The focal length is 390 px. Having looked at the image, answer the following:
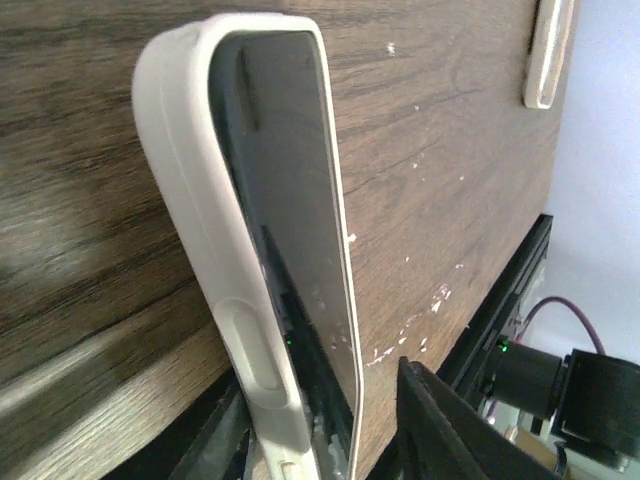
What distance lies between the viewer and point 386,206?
181mm

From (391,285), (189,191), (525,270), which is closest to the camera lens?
(189,191)

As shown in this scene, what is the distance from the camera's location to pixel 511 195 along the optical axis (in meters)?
0.374

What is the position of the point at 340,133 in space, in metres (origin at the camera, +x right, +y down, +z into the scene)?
(0.006, -0.040, 0.143)

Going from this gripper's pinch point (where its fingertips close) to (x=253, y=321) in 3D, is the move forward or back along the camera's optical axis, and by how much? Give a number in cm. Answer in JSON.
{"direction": "back", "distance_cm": 2.5}

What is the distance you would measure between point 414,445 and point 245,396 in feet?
0.119

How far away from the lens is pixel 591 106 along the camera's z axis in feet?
1.697

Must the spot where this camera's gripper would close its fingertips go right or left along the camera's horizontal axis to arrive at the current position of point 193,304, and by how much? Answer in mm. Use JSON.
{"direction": "left", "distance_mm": 36}

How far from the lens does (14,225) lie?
0.070m

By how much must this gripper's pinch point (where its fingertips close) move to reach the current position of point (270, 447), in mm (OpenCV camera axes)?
(-13, 11, -7)

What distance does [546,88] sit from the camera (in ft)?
1.216

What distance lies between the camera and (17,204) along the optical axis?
0.230 ft

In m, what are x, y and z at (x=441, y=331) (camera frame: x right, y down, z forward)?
(0.086, 0.065, 0.288)

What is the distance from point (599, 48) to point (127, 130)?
0.604 meters

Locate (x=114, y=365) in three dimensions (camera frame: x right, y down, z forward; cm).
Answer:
(-4.9, 2.9, 9.1)

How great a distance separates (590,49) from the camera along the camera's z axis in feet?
1.620

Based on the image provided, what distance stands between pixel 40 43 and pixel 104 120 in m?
0.016

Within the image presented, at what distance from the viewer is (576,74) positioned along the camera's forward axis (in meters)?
0.512

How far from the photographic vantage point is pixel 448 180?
23.5 cm

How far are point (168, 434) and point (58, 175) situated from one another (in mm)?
52

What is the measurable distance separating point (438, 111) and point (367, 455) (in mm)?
197

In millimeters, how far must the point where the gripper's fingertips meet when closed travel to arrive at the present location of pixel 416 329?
163

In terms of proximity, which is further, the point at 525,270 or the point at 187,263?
the point at 525,270

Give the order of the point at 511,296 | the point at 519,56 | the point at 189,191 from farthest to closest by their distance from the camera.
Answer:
1. the point at 511,296
2. the point at 519,56
3. the point at 189,191

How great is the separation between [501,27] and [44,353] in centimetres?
29.7

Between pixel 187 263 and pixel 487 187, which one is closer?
pixel 187 263

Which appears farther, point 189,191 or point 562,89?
point 562,89
